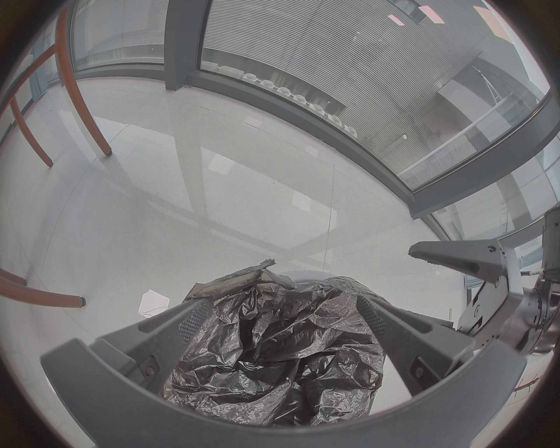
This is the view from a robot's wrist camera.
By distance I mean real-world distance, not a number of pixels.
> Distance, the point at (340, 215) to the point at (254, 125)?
45.3 centimeters
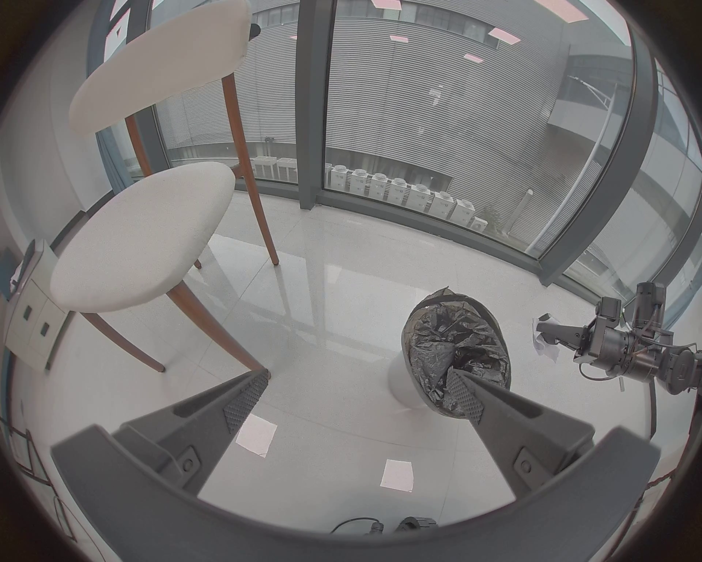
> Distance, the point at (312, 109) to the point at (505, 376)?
104.3 centimeters
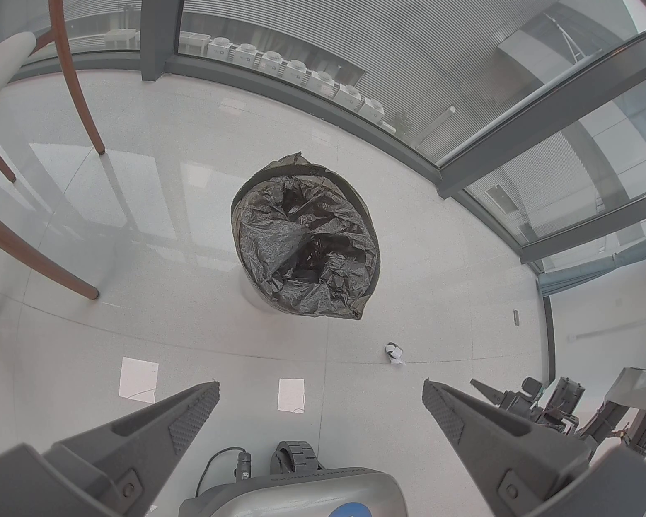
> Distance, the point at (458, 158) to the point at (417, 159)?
24.3 centimeters
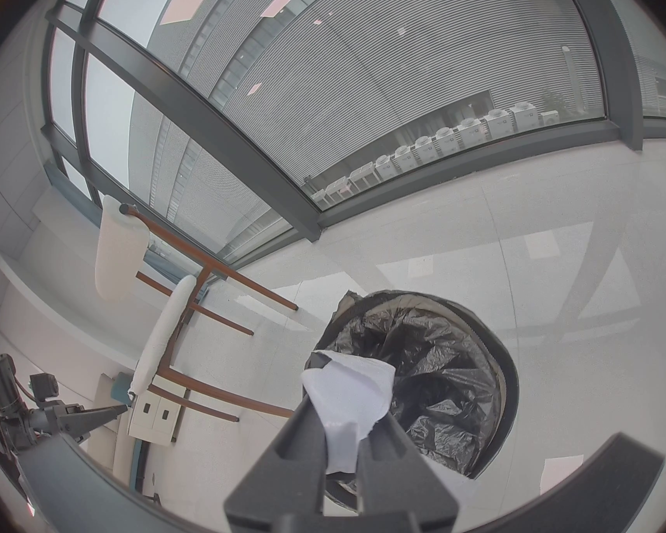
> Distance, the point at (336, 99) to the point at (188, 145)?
81.2 centimeters
